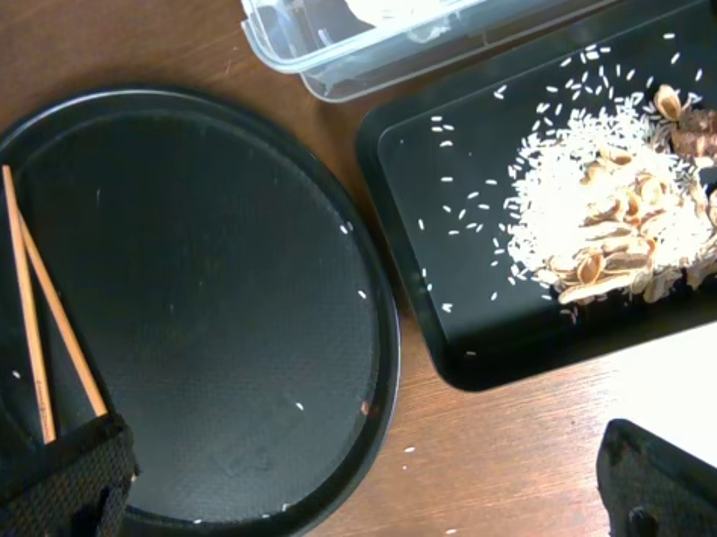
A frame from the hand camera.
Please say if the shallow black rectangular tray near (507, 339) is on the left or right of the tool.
Right.
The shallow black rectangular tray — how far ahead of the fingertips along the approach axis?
21.4 cm.
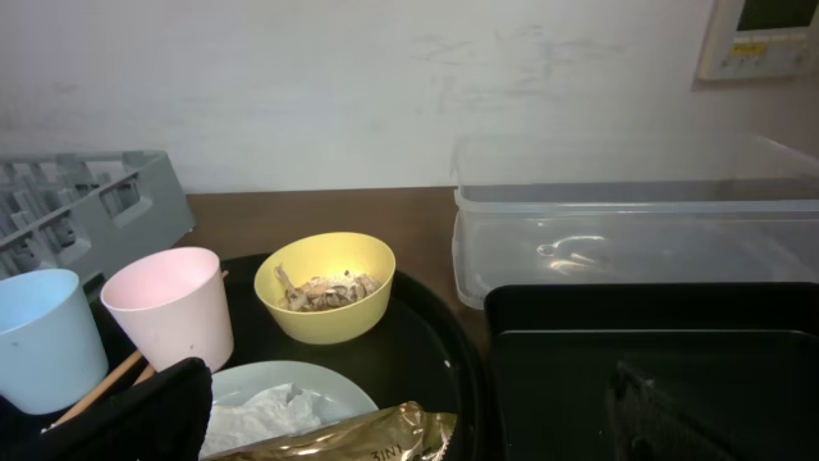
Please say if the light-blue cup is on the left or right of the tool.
Left.
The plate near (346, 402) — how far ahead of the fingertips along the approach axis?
13.1 cm.
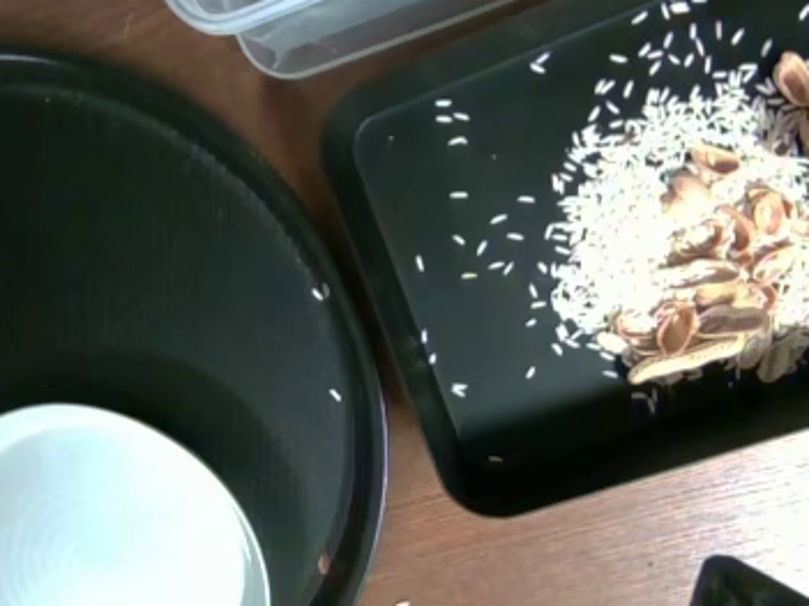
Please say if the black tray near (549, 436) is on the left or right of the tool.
Right.
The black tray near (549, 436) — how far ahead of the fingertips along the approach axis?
21.4 cm.
